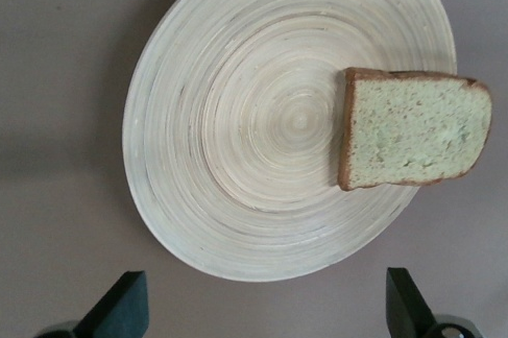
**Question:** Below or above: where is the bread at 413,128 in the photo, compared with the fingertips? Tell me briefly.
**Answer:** In the photo, the bread at 413,128 is above the fingertips.

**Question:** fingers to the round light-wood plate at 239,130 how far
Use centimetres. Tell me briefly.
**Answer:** 18 cm.

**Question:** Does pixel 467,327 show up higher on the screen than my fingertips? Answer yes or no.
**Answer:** No.

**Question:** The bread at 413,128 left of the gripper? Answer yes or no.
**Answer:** No

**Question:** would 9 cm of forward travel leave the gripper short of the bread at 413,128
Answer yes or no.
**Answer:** Yes

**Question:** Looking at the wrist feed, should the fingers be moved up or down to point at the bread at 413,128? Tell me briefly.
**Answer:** In the picture, up.

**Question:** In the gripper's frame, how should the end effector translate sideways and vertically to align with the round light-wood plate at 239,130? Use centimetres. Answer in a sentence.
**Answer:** Move 4 cm to the left and 4 cm up.

